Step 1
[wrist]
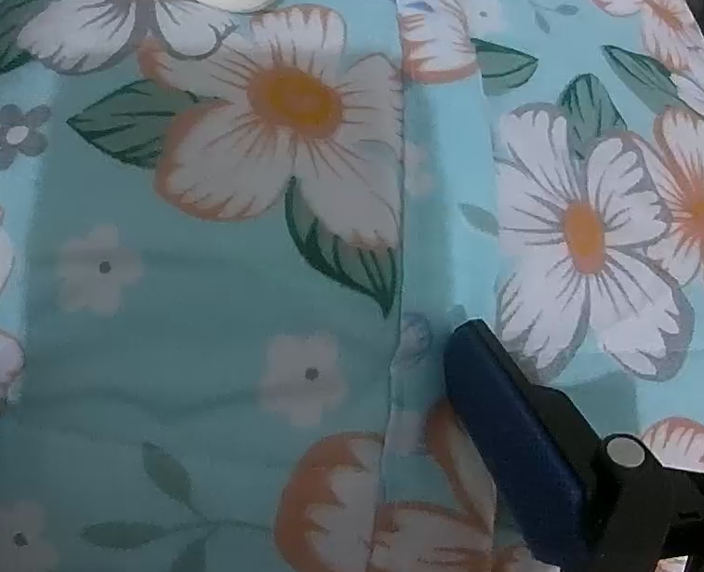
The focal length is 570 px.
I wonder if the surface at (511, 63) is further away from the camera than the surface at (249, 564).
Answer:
Yep
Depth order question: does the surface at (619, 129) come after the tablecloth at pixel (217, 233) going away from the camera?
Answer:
Yep
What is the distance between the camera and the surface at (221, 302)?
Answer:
Looks like 10.7 centimeters.
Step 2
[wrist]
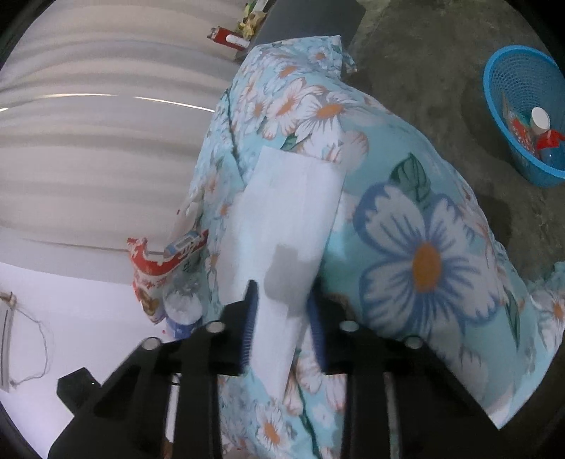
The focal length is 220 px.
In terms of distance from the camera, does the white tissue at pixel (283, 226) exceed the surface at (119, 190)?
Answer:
Nope
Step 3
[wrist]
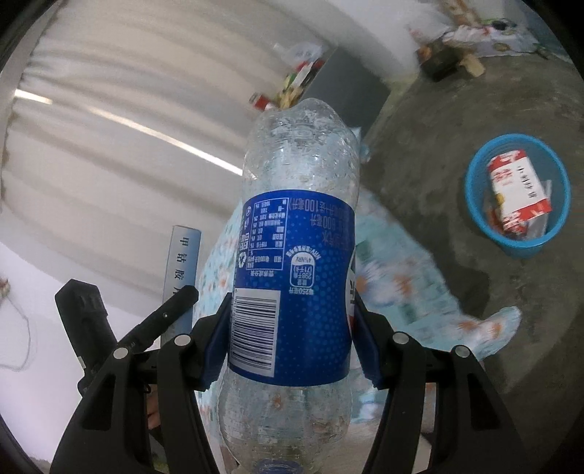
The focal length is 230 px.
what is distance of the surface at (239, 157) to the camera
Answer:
118.9 centimeters from the camera.
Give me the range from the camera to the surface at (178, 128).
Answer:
I'd estimate 100.0 centimeters.
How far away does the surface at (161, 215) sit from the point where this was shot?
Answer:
The surface at (161, 215) sits about 123.9 centimeters away.
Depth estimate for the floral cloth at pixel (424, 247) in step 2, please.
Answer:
Somewhere near 6.7 centimeters.
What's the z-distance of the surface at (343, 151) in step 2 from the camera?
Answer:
10.4 centimeters or so.
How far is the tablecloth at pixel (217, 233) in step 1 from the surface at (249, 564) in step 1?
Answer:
Just about 6.4 centimeters.
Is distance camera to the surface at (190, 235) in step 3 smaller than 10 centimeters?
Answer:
Nope
